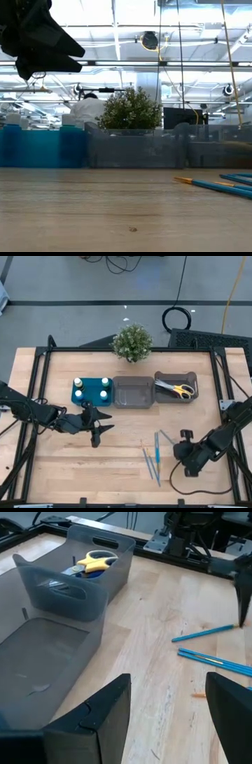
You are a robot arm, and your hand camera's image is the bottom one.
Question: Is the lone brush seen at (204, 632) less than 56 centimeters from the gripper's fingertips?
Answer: yep

